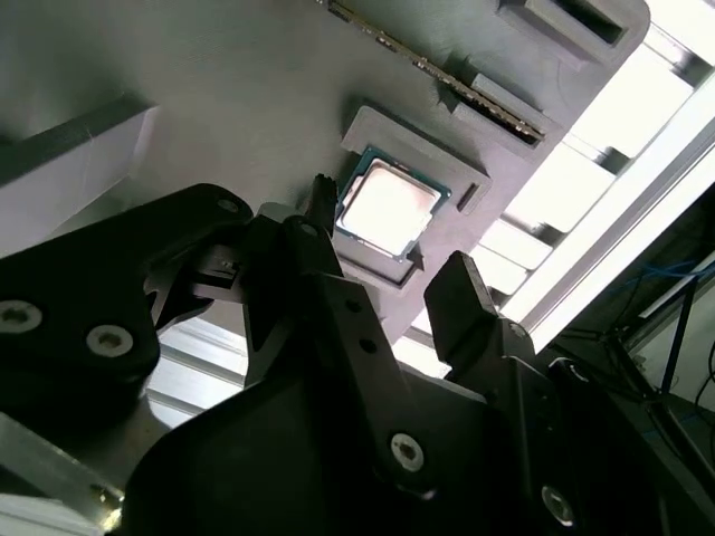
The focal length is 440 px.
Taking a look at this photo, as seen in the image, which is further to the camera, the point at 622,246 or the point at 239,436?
the point at 622,246

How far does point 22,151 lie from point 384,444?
0.119 m

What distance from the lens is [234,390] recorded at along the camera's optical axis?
0.863 feet

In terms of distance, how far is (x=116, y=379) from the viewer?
0.206 ft

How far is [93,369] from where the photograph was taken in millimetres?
62

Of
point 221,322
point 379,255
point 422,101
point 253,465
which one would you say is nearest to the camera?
point 253,465

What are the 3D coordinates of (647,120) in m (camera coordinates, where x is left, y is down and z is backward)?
(-0.116, -0.057, -0.174)

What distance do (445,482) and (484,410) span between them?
2.8 cm

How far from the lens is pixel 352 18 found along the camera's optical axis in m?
0.139

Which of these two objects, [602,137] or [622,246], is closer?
[602,137]

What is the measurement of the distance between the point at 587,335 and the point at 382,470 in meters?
1.343

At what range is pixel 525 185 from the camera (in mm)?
189

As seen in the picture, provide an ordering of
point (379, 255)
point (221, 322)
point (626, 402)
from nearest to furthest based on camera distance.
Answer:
point (379, 255) < point (221, 322) < point (626, 402)

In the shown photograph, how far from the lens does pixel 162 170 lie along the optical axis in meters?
0.183

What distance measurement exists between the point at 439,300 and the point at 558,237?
8.6cm

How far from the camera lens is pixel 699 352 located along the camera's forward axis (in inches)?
46.54

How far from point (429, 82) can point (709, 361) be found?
1.429 metres

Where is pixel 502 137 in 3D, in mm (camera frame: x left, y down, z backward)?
(-50, -43, -150)

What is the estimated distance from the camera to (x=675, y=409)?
4.298 feet

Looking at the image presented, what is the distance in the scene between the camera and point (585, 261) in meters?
0.210

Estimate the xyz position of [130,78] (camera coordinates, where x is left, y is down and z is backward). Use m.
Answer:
(0.085, -0.070, -0.165)

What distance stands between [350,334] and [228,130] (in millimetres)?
122

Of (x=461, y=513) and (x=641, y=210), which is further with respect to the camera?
(x=641, y=210)
